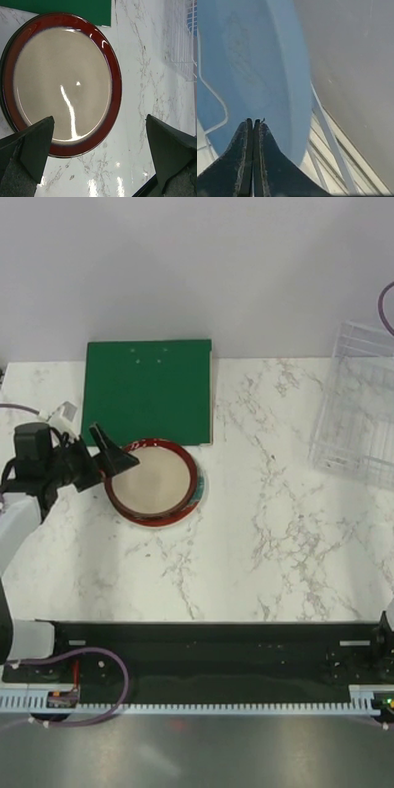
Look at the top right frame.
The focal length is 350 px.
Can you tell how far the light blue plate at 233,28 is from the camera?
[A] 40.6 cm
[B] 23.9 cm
[B]
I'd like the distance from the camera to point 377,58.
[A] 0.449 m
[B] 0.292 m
[B]
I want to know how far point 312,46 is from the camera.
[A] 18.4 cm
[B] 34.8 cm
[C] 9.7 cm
[B]
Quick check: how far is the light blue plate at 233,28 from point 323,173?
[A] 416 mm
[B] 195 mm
[B]
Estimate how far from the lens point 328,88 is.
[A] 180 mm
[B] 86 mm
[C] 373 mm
[C]
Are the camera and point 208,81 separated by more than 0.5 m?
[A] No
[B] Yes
[A]
